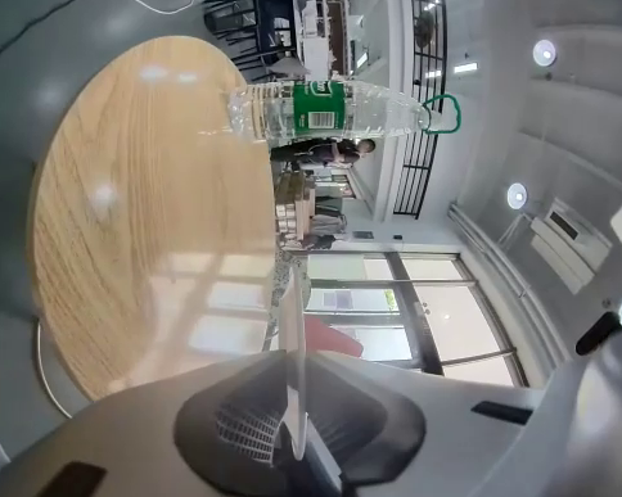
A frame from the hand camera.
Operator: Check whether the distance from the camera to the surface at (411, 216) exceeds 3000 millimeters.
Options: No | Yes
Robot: Yes
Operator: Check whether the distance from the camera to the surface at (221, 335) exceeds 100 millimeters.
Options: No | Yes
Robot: Yes
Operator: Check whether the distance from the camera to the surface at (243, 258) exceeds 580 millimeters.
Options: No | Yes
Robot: No
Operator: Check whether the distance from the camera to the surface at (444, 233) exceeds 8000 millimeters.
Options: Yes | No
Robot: No
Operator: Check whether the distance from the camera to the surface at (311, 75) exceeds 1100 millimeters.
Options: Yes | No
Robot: Yes
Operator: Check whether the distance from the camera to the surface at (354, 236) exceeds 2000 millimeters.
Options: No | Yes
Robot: Yes
